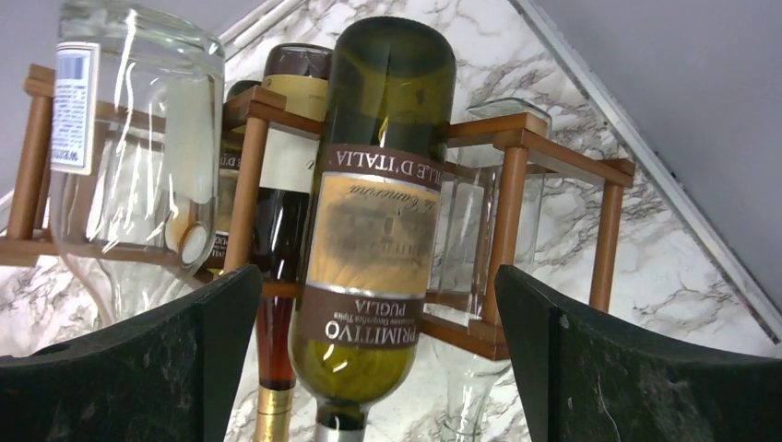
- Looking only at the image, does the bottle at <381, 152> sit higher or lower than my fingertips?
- higher
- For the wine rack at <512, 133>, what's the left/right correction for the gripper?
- right 6.9 centimeters
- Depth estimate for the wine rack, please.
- 21.2 centimeters
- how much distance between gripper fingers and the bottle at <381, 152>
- 7.3 centimeters
